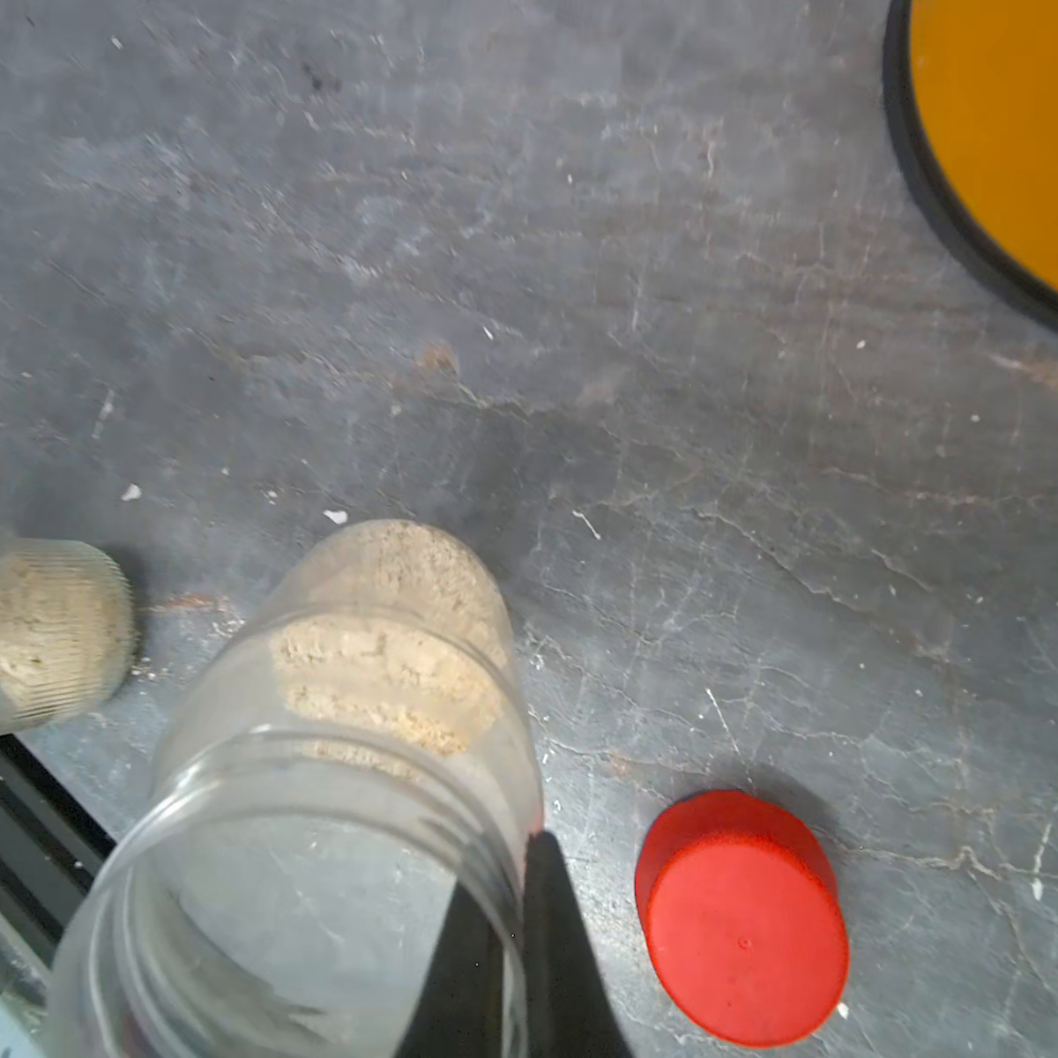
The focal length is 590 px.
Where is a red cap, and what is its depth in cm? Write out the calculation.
Position in the image: (736, 897)
Endpoints: (647, 944), (836, 894)
Size in the image = sqrt((836 - 647)^2 + (944 - 894)^2) = 196 px
Physical size ≈ 6.4 cm
Distance = focal length * physical size / size in the image = 590 * 6.4 / 196 = 19.3 cm
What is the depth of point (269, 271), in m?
0.29
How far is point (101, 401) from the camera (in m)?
0.31
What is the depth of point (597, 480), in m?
0.25
